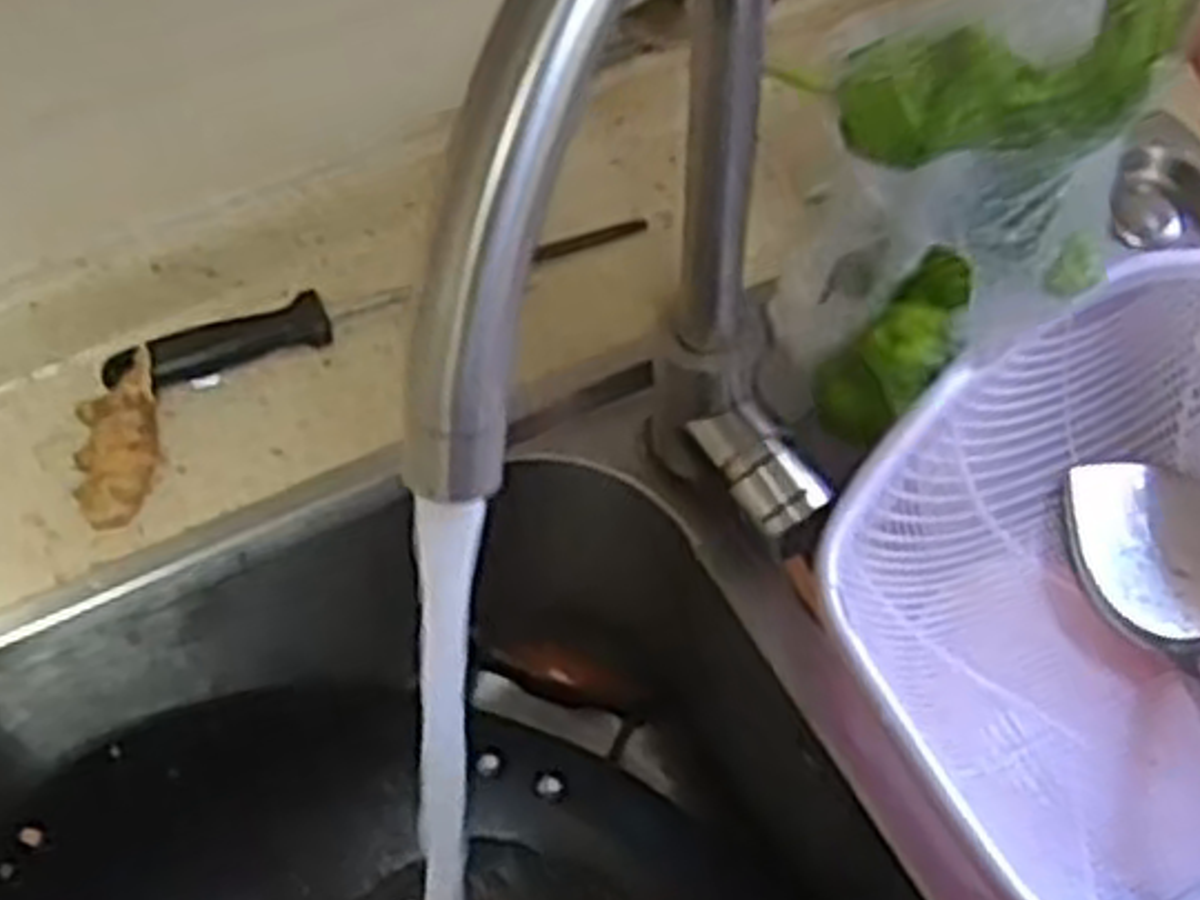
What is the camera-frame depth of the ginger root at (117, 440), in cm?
59.8
